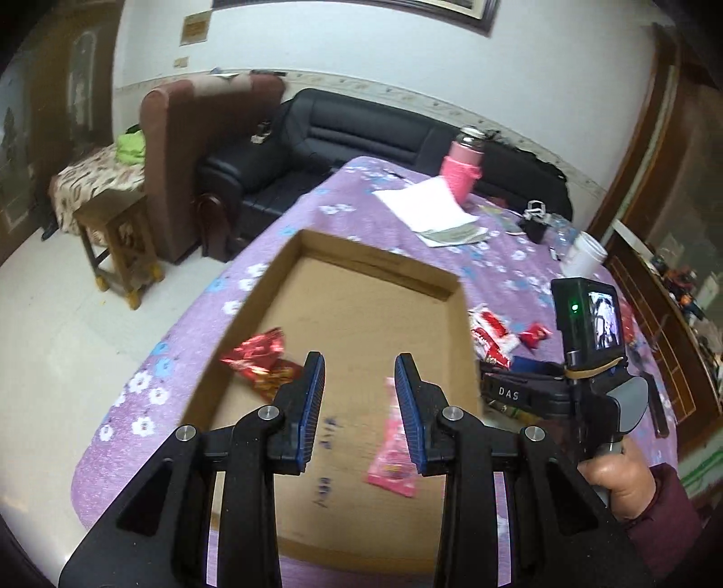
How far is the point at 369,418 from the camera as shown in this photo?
8.25 inches

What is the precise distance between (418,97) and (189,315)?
1.724 m

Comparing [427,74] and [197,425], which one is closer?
[197,425]

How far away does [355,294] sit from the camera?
0.310 metres

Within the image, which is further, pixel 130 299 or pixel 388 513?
pixel 130 299

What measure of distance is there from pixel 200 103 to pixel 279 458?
4.365ft

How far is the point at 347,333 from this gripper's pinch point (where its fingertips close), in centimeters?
13.9

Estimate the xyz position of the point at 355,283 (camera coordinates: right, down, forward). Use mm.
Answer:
(-3, -13, 322)

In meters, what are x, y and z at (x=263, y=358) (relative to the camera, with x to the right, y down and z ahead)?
(-0.069, 0.046, 0.192)

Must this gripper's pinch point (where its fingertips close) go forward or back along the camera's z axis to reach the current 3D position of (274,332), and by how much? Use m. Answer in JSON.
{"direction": "forward", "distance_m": 0.079}

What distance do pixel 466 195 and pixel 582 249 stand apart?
0.981 ft

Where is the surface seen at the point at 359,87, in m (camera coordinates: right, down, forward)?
(0.004, -1.280, 1.367)

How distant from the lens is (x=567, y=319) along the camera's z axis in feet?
0.508

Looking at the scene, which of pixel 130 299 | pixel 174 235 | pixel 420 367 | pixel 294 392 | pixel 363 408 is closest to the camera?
pixel 294 392

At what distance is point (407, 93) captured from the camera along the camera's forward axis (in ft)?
4.399

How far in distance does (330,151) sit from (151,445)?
1.530m

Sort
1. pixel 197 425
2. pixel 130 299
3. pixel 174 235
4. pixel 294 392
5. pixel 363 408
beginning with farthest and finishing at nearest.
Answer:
pixel 174 235
pixel 130 299
pixel 363 408
pixel 197 425
pixel 294 392

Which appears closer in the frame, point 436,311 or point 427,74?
point 436,311

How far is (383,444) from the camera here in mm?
194

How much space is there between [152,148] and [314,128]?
2.915ft

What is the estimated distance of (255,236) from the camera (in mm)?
1211

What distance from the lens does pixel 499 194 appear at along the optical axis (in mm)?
1367

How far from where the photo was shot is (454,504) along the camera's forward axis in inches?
1.80

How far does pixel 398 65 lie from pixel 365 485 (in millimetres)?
1854

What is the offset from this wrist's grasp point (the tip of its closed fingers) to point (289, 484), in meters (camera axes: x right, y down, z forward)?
(-0.047, 0.097, 0.027)

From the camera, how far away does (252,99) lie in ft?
3.803

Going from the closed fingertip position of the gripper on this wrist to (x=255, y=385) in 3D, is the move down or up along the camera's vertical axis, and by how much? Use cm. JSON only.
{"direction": "down", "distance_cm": 2.9}
